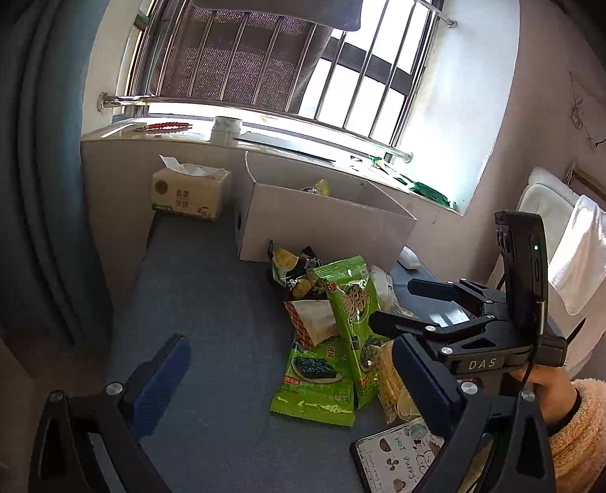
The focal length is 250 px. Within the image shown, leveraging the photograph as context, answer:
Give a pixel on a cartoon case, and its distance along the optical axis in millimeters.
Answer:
[397,458], 146 millimeters

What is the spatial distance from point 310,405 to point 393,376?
88 millimetres

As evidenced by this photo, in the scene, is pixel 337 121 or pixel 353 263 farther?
pixel 337 121

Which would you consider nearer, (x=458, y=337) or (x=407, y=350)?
(x=407, y=350)

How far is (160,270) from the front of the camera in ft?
0.924

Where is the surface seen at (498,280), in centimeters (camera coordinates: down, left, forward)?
(11.1, -74.9, 70.8)

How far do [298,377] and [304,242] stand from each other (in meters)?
0.202

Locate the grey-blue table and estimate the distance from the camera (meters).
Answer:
(205, 307), 0.256 meters

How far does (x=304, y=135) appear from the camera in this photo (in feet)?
3.380

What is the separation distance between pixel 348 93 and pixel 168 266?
940 mm

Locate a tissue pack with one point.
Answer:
(189, 196)

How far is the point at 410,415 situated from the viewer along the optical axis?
18.7cm

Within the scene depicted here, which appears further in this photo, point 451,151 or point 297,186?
point 451,151

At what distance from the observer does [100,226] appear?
18.46 inches

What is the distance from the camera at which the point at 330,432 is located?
0.171 m

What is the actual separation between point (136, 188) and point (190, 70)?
22.53 inches

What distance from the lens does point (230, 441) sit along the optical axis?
0.465 ft

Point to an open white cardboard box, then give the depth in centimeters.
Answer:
[325, 224], 35.2 centimeters

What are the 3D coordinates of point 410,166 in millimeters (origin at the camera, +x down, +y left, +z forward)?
(-384, -507, 1041)

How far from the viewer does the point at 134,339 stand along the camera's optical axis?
0.616 ft

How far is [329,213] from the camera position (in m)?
0.344
